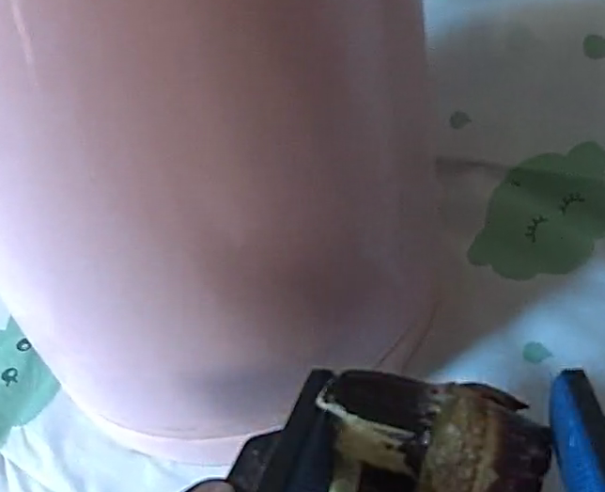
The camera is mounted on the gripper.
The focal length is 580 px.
Is the separation between the surface at (131,315) and the camera under 50 millimetres? Write 1 for yes and 0 for no.
Answer: 0
Can you tell how far the surface at (247,375) is from the camera?
Answer: 134 millimetres
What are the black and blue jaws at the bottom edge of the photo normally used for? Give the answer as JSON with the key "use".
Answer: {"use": "gripping and holding objects"}
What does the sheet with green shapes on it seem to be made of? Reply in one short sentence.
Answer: It seems to be made of fabric.
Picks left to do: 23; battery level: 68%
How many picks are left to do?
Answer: 23 picks
Depth to the tall pink jug at (134,21), please.
Answer: 86 millimetres
Is the surface at (595,334) nearer than 350 millimetres to the camera or not? Write 1 for yes and 0 for no.
Answer: 1
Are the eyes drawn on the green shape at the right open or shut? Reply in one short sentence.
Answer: They are drawn shut, with lashes showing.
